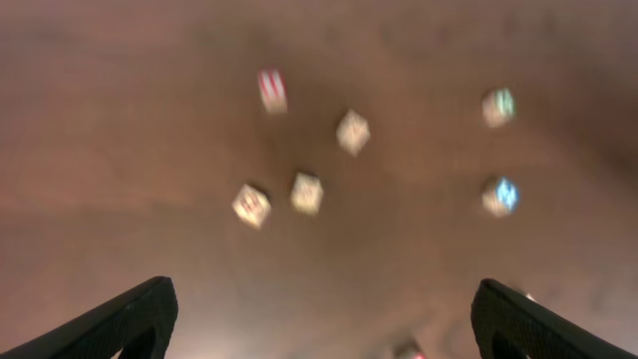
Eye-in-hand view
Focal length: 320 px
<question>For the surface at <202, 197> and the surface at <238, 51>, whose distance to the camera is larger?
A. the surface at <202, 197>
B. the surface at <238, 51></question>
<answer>B.</answer>
